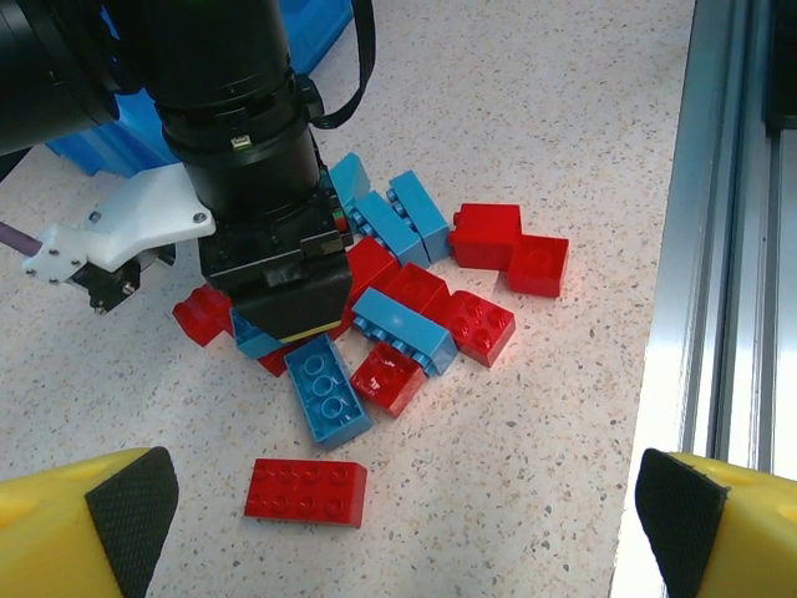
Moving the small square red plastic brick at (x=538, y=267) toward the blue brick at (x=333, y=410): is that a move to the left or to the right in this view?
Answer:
Left.
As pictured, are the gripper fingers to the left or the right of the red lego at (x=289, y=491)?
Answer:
Right.
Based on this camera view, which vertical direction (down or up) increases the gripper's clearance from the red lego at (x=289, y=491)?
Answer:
Up.
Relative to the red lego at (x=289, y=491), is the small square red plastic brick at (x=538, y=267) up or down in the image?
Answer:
Up.
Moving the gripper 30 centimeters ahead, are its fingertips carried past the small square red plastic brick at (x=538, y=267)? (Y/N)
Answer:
Y.
